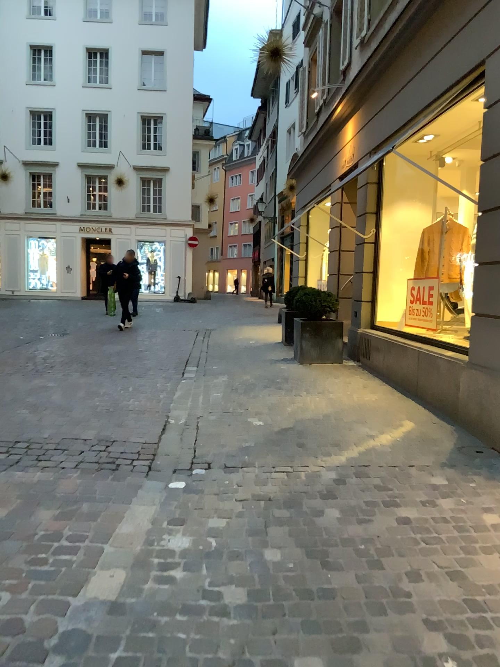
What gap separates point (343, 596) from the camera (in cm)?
214

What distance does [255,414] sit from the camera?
4781 mm

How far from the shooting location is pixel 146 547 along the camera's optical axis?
2.49 meters

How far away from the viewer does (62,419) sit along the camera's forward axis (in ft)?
14.4

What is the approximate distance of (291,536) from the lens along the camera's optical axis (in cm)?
263

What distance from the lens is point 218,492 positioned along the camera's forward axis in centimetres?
315

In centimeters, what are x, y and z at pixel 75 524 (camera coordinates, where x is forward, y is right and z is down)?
(266, -83, 95)

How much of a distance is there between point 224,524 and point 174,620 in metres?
0.80

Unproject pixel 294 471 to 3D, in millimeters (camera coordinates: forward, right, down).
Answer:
(3492, 285, 915)

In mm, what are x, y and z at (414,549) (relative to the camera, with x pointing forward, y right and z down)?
(2494, 742, 1005)

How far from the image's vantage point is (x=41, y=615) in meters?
1.97

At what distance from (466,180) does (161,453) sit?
3.15 m

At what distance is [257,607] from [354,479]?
1.43 metres

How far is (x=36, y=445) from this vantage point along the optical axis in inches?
148

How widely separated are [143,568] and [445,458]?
226 centimetres

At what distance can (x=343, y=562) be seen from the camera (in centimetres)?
239
